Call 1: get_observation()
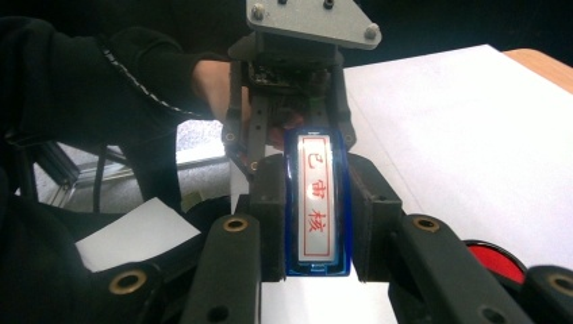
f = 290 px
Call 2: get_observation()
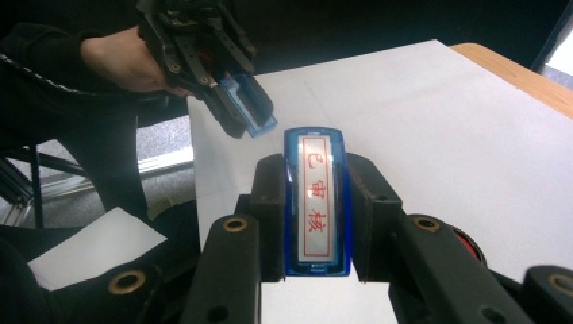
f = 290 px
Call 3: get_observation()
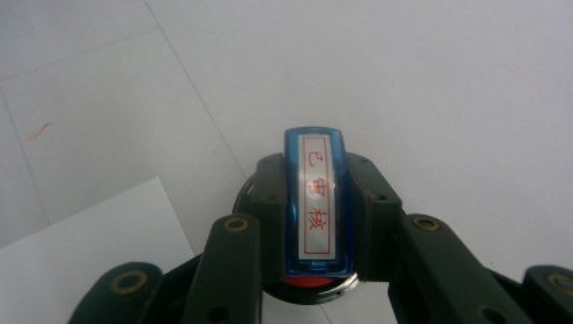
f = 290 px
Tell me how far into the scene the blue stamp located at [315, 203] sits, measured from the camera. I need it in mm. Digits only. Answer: 84
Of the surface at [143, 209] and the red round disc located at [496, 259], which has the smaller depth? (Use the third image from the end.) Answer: red round disc located at [496, 259]
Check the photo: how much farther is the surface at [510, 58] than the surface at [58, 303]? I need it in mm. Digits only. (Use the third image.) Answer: 81
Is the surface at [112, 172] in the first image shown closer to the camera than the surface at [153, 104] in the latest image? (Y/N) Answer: N
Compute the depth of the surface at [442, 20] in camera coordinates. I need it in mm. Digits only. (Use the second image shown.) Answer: 1027
